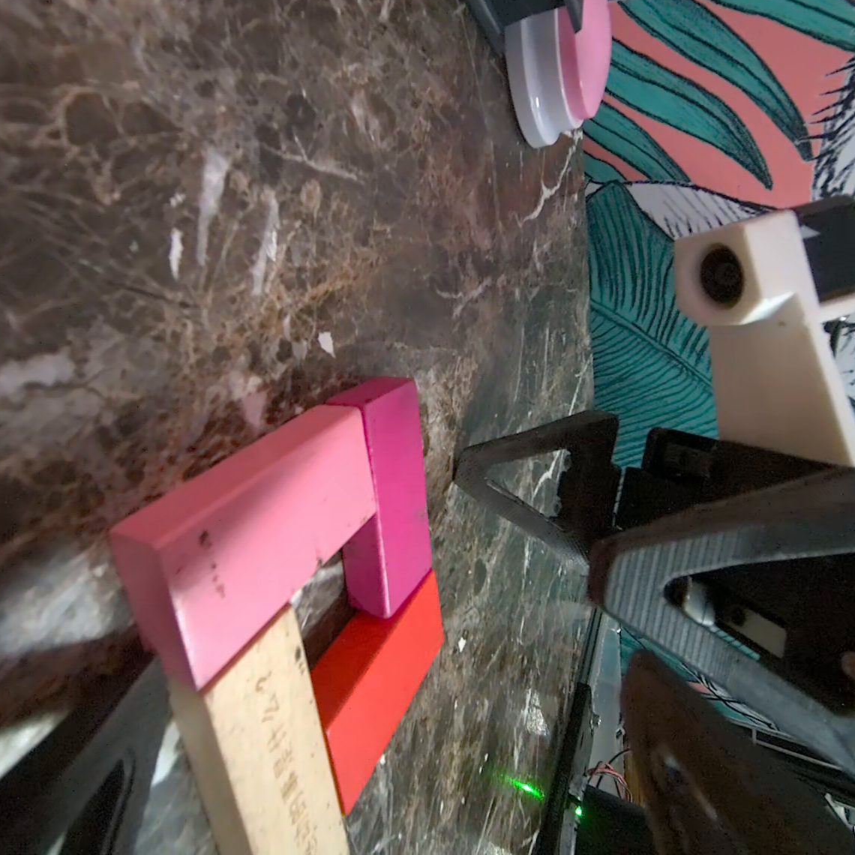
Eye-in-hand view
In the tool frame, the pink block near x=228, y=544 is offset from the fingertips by 1 inch left, 1 inch up and 0 inches forward.
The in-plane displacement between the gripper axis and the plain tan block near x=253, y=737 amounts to 1 inch left and 1 inch down.
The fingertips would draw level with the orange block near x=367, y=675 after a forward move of 1 inch.
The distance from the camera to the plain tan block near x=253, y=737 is 4 inches.
